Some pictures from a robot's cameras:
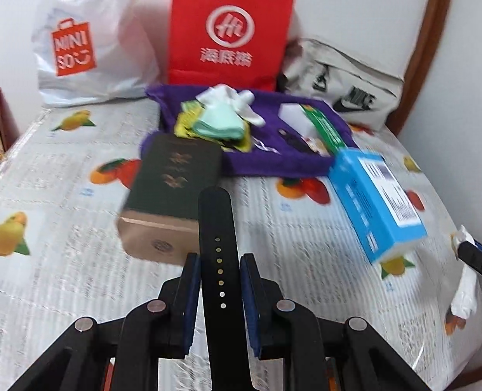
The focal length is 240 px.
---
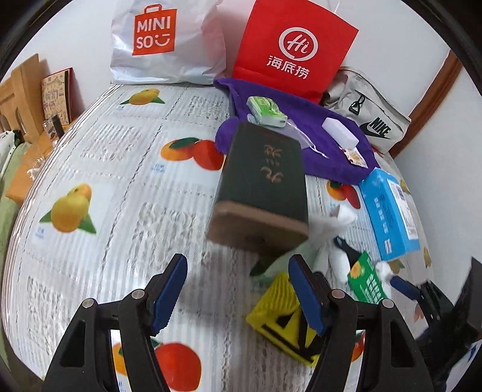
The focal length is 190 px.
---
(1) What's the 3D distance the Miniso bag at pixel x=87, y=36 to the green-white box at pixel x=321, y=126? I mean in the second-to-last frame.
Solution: It comes to 41.8 cm.
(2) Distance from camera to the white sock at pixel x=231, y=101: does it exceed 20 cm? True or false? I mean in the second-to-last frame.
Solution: true
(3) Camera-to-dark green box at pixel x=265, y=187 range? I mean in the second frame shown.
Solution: It's about 14.6 cm away.
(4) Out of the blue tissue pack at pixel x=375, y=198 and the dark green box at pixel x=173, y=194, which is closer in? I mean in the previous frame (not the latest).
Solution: The dark green box, by the look of it.
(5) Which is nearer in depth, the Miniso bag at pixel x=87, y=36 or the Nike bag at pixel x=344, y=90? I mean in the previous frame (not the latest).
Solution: The Miniso bag, I think.
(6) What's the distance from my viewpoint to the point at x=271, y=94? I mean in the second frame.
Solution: Its depth is about 33.2 cm.
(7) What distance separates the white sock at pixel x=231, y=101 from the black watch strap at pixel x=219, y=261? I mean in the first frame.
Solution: Looks like 26.5 cm.
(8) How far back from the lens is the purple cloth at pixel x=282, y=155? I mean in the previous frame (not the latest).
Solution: Roughly 30.5 cm.
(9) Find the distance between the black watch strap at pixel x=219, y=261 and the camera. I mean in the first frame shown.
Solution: Estimated at 12.1 cm.
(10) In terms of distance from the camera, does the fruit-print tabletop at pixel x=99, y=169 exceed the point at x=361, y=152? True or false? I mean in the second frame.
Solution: false
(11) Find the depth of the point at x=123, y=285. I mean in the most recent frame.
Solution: 13.1 cm, roughly.
